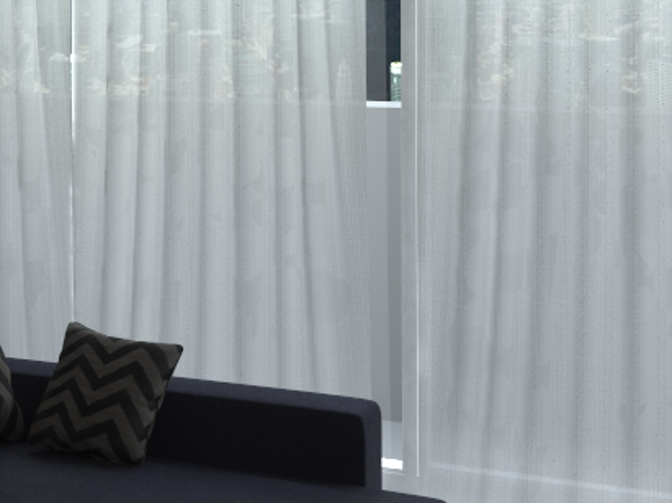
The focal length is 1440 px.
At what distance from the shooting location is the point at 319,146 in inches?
192

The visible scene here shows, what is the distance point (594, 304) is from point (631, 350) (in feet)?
0.57

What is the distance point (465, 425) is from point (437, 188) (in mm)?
756

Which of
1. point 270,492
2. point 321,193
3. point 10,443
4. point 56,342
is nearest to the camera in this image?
point 270,492

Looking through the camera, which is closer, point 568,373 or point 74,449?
point 74,449

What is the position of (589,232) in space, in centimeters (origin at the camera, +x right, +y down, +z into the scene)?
(76, -7, 456)

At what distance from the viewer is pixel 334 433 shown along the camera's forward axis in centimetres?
429

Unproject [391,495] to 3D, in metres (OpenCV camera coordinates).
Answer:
(0.15, 0.67, 4.20)

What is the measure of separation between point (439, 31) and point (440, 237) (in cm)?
66

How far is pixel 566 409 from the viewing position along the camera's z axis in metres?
4.69

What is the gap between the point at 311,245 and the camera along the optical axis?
16.0 ft

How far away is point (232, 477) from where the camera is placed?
4.24m

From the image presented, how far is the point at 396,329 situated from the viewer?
16.4ft

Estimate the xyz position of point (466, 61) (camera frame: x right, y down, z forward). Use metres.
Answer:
(0.41, -0.59, 4.54)

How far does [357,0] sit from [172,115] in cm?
77

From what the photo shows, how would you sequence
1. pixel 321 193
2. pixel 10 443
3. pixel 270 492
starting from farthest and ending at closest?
pixel 321 193 > pixel 10 443 > pixel 270 492

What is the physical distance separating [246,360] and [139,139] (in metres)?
0.85

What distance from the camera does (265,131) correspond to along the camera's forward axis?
4946 millimetres

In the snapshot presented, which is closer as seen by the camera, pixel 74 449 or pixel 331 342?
pixel 74 449

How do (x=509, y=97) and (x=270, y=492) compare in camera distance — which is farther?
(x=509, y=97)

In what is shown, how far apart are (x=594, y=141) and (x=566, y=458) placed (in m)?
0.99

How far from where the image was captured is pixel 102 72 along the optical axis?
5112 millimetres

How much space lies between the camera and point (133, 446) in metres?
4.28
